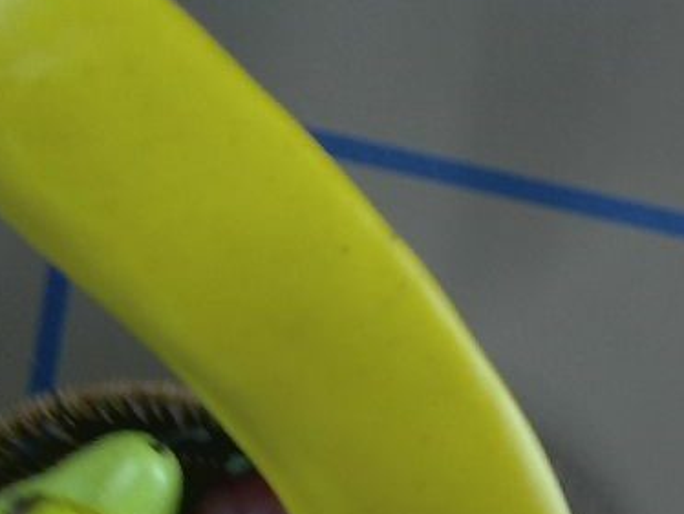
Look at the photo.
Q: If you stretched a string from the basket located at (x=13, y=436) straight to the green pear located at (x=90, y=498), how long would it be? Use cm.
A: 5.0 cm.
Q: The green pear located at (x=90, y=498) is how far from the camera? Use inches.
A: 10.4 in.
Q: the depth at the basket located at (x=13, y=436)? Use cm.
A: 29.8 cm.
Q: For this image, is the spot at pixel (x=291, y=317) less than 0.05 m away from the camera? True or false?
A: False.
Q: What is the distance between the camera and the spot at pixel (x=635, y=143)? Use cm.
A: 32.7 cm.
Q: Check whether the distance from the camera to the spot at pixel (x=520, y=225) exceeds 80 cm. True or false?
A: False.
